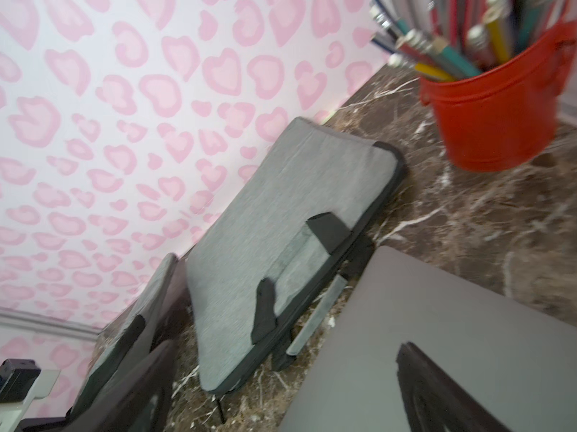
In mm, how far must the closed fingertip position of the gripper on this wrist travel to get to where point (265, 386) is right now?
264

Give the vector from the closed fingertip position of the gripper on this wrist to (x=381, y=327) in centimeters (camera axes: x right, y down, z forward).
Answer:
(9.3, 5.3, 14.8)

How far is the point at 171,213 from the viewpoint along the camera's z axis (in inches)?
23.80

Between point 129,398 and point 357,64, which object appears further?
point 357,64

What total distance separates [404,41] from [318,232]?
0.651 feet

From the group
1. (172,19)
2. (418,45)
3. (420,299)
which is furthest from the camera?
(172,19)

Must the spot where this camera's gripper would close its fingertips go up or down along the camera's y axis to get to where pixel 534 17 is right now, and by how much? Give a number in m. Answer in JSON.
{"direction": "up", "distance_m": 0.165}

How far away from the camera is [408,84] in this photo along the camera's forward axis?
0.395 metres

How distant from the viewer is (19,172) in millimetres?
477

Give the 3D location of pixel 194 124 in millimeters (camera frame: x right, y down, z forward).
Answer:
(-190, -172, 488)

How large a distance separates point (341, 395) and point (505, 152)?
26.8 centimetres

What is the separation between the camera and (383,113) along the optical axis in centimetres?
40.1

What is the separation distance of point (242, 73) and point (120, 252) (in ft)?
1.776

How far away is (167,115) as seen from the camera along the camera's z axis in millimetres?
466

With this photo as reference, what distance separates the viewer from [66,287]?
0.688 metres

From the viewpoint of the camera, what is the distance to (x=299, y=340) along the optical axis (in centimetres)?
28.3

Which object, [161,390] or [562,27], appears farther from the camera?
[562,27]

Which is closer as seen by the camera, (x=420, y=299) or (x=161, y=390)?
(x=161, y=390)

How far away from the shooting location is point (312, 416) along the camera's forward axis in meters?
0.246

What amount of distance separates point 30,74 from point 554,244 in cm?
70.9

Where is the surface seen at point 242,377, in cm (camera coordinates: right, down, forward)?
(-6.1, 19.7, 31.5)

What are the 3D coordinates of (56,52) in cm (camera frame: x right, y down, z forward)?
(-36.9, -24.3, 38.0)

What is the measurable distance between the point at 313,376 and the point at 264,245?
0.623ft

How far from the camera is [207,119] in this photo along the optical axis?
486 mm

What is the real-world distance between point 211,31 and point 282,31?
0.120m

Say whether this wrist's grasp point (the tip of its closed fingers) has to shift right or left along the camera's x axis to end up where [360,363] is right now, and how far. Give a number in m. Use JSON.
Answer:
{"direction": "right", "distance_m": 0.072}

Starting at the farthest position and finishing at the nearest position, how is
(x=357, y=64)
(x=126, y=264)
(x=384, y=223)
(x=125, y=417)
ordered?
(x=126, y=264) → (x=357, y=64) → (x=384, y=223) → (x=125, y=417)
